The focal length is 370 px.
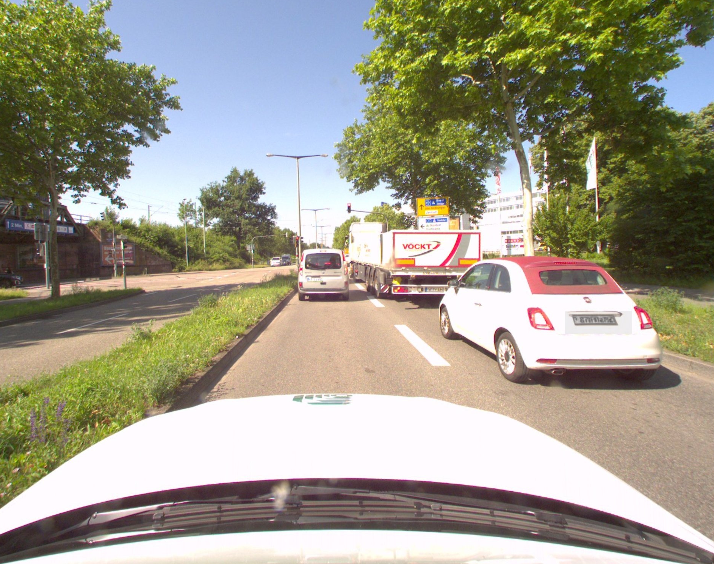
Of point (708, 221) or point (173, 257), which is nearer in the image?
point (708, 221)

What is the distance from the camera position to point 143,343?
5462mm

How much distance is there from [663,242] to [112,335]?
732 inches

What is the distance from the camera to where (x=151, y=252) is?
45.8 metres

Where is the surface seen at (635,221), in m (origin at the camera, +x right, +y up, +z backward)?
(11.22, 2.50, -16.29)

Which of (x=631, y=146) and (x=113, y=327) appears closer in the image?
(x=113, y=327)

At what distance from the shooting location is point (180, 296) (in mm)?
16367

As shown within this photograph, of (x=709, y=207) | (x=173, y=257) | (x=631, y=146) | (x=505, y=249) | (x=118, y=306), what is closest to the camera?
(x=631, y=146)

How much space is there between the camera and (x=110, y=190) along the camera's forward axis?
62.1 ft

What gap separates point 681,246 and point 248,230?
68.0m

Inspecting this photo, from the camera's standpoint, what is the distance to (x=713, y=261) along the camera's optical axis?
15092mm

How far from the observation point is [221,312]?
833 centimetres

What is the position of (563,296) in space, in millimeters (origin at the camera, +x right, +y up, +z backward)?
(2357, -155, -4618)

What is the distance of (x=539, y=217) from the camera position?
2433 cm

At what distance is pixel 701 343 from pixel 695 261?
480 inches

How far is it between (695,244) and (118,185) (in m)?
26.0

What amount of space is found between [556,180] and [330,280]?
10.3m

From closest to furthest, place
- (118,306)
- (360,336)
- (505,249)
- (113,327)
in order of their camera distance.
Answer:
(360,336) < (113,327) < (118,306) < (505,249)

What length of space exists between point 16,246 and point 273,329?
4695 centimetres

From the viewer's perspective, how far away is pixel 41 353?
6.11 m

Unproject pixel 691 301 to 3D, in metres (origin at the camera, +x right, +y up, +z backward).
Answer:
(8.88, -0.46, -11.07)

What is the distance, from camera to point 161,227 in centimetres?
4874

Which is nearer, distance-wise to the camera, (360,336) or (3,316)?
(360,336)
